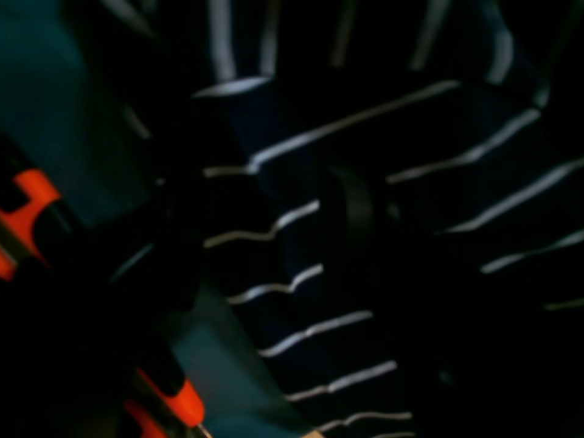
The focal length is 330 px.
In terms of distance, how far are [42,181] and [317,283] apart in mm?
114

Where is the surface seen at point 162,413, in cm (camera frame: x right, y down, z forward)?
(-5.7, 8.5, 13.9)

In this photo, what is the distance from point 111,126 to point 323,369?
0.442 feet

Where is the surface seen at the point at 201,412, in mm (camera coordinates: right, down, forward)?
(-41, 87, 145)

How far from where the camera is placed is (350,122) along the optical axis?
0.13 meters

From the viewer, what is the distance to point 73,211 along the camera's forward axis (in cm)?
12.7

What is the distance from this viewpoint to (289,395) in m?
0.15

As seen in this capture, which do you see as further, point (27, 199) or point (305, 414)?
point (305, 414)

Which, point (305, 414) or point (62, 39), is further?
point (305, 414)

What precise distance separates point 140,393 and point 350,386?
0.09 metres

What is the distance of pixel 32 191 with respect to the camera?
0.12m

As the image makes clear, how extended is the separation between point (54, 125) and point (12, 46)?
0.03 metres

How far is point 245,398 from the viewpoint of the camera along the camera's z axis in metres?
0.15

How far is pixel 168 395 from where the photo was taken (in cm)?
13.8

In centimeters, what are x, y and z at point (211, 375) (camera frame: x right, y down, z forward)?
(-3.7, 7.2, 15.0)

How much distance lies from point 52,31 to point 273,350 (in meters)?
0.15

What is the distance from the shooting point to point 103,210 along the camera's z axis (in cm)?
13.0

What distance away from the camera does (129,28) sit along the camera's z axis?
4.56 inches

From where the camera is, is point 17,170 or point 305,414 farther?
point 305,414

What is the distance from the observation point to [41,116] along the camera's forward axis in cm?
12.1
